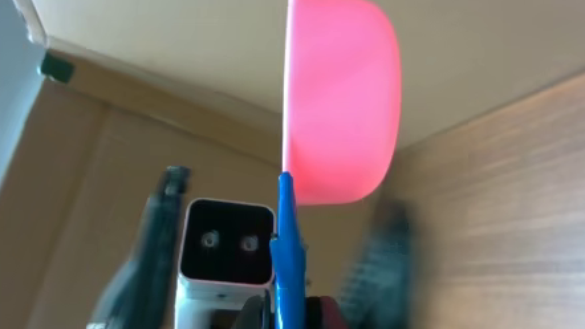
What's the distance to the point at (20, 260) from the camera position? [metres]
~0.803m
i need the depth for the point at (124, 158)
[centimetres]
~88.3cm
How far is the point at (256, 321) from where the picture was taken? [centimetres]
~7.9cm
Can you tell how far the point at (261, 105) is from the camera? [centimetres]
~88.5cm
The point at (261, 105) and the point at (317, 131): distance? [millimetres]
~777mm
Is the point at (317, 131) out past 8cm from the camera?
yes
